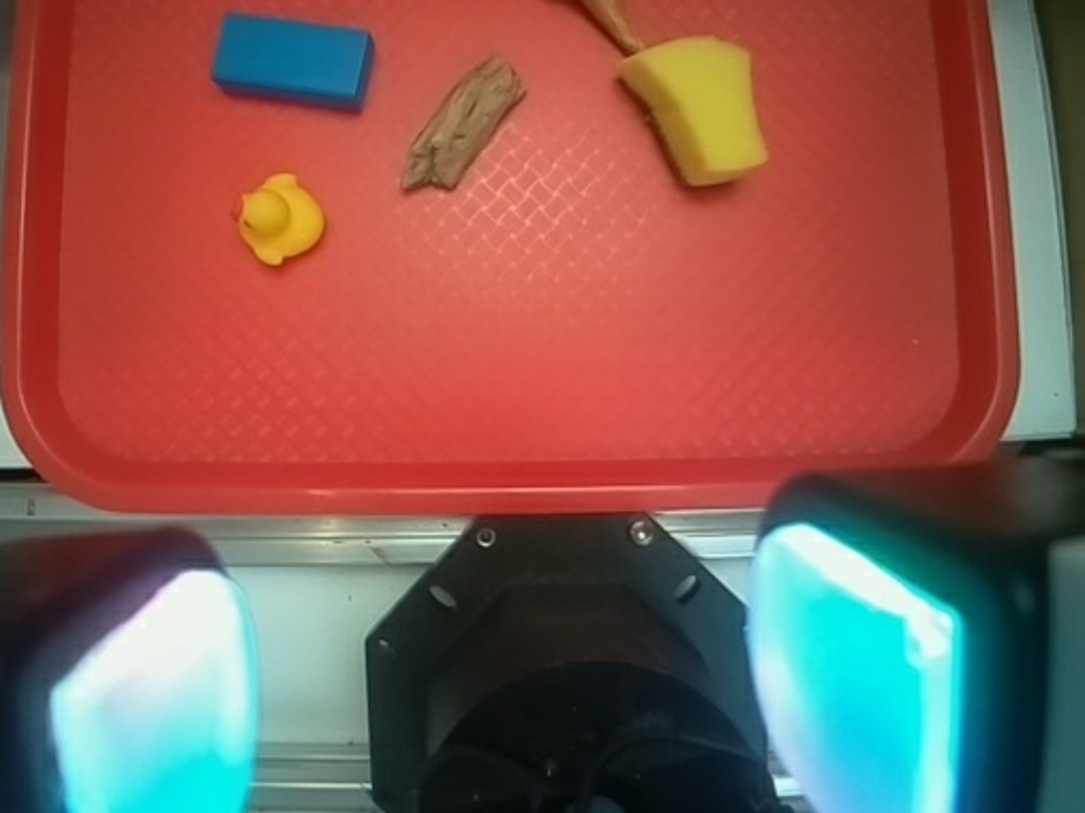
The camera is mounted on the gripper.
What's the duck @ column 279, row 221's width? Give it in centimetres. Roughly is fine. Just the number.
=> 3
What's the depth to the duck @ column 279, row 221? Give it in centimetres. Roughly is fine. Just the number.
=> 27
